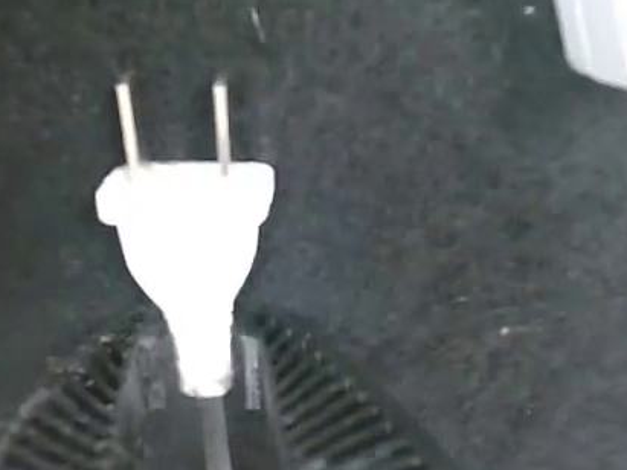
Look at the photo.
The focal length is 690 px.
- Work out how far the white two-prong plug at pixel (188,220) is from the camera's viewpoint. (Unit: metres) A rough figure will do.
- 0.10m.
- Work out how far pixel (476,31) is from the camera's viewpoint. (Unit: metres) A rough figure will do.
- 0.10m.
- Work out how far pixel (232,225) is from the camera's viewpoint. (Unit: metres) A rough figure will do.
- 0.10m.
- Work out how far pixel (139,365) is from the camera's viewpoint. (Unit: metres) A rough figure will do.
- 0.11m.
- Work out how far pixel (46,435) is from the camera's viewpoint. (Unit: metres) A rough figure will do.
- 0.09m.
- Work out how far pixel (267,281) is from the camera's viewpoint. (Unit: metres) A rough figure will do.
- 0.11m.
